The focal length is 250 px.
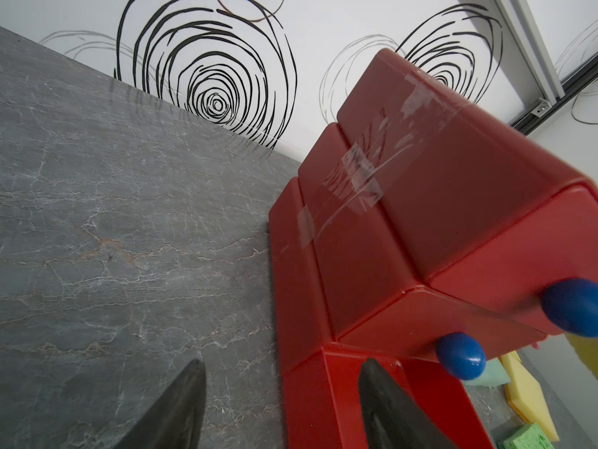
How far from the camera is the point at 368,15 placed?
464mm

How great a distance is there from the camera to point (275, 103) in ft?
1.68

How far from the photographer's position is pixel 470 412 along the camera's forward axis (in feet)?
0.84

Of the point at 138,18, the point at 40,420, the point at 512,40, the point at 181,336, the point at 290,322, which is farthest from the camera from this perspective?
the point at 512,40

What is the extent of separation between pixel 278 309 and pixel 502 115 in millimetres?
840

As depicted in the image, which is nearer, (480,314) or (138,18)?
(480,314)

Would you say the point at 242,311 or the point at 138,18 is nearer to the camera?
the point at 242,311

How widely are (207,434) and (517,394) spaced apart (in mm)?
515

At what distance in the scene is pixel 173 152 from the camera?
1.077 ft

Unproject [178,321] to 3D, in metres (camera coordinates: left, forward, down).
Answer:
(0.099, 0.199, 0.074)

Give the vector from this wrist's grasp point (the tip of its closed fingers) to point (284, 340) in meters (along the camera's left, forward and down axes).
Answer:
(0.007, 0.132, 0.047)

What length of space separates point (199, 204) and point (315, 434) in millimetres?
239

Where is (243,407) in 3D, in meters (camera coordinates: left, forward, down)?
(0.044, 0.189, 0.131)

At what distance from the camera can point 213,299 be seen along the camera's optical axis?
230mm

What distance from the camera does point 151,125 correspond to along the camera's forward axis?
0.34 m

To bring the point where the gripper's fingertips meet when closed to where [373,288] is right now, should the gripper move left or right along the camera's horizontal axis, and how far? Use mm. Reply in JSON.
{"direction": "right", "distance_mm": 52}

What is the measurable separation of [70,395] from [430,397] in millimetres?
327

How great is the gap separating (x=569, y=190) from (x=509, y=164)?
0.02 meters

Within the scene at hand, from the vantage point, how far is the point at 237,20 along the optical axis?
1.316 feet

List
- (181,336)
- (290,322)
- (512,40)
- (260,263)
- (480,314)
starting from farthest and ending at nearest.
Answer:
(512,40), (260,263), (290,322), (181,336), (480,314)

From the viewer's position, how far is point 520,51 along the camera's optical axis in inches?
23.82

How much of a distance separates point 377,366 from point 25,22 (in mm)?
544

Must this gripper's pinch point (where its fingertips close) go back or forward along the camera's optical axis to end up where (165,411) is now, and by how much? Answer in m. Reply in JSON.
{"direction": "back", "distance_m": 0.029}

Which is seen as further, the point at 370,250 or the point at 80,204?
the point at 80,204

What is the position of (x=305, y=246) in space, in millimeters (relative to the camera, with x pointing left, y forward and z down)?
(-5, 241, 20)

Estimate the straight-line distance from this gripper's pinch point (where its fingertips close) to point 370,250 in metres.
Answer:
0.10

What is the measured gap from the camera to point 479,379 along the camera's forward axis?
39.3 centimetres
